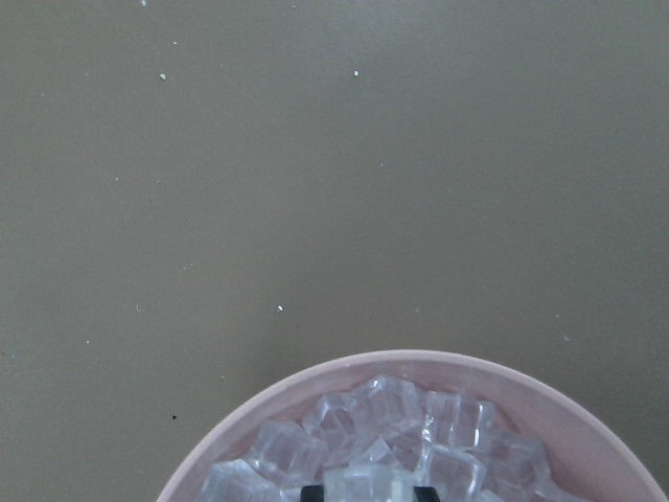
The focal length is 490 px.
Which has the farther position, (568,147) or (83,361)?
(568,147)

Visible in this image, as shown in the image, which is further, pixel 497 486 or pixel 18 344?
pixel 18 344

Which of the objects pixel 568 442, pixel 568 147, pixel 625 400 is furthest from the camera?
pixel 568 147

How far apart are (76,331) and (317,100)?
19.3cm

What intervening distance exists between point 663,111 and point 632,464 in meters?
0.219

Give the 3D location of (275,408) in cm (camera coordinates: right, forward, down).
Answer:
(-2.4, 19.7, 6.2)

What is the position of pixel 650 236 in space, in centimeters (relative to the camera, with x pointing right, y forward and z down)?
(18.2, 28.0, -1.0)

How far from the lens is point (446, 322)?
27.2 cm

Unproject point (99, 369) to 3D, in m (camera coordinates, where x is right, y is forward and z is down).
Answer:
(-0.130, 0.268, 0.064)

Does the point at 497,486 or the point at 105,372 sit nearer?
the point at 497,486

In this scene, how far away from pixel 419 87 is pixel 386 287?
125 mm

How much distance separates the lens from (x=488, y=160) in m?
0.289

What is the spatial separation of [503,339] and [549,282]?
42 millimetres

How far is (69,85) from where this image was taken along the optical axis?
29.9cm

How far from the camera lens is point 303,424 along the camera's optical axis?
0.206m

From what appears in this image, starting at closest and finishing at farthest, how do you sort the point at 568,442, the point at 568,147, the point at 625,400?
the point at 568,442 → the point at 625,400 → the point at 568,147

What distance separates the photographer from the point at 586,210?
283 mm

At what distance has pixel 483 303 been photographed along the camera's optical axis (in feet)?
0.898

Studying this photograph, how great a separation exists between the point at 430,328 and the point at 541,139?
0.132m

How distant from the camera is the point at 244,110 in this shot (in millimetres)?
295

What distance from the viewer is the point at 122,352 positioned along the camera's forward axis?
270 mm

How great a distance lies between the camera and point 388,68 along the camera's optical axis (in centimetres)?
30.0

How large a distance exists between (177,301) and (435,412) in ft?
0.504
